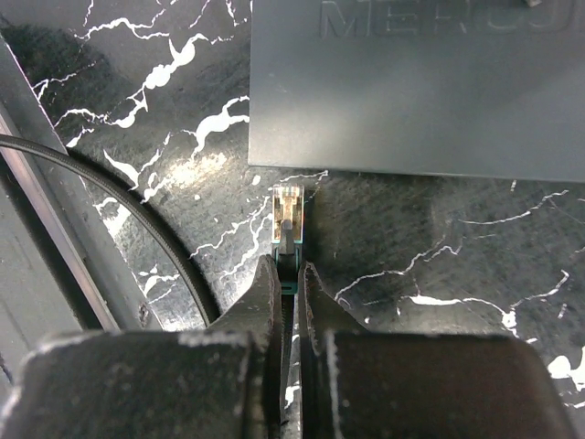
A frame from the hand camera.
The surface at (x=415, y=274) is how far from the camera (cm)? 15.0 cm
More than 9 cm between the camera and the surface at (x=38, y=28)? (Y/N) Y
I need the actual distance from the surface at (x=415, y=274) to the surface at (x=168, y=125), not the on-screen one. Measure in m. 0.128 m
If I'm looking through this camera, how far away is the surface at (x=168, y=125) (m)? 0.163 m
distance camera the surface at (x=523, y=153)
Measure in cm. 11.2 cm
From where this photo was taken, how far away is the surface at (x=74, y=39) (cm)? 16.7 cm
